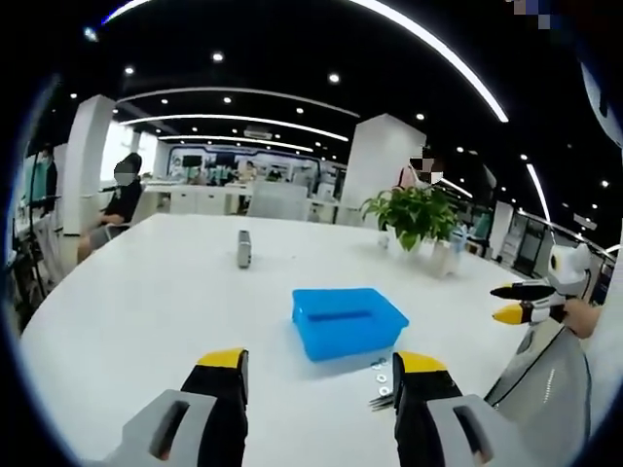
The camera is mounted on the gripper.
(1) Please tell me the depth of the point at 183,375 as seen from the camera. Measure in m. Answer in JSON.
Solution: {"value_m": 0.176}
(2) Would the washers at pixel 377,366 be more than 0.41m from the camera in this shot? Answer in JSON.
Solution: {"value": false}
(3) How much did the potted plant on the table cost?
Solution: Can't tell from the photo.
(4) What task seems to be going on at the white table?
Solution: A gripper seems to be about to pick up small metal parts, perhaps to sort them into a container.
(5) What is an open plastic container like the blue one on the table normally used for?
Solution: It is normally used for holding and sorting small items.
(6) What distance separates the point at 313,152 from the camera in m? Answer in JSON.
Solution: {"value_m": 4.778}
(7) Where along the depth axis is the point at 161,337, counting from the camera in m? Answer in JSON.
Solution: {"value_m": 0.214}
